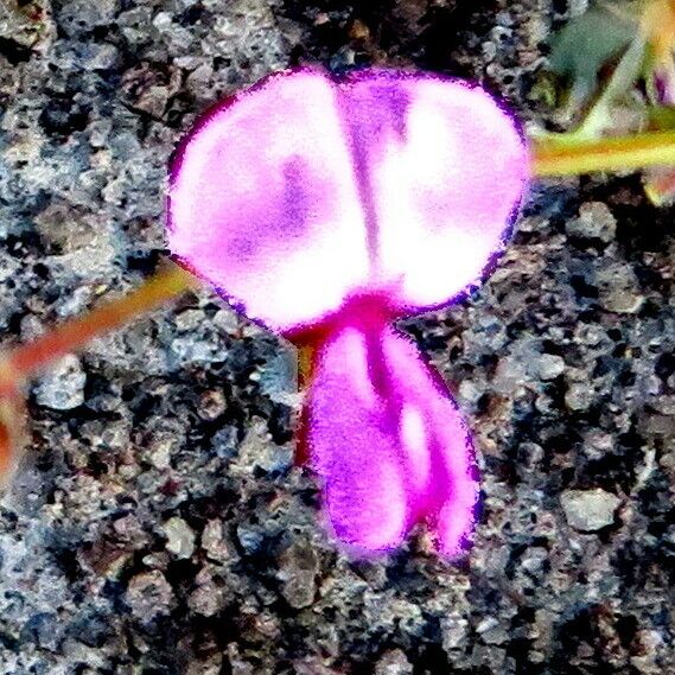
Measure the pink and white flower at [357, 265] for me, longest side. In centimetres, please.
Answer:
1.4 centimetres
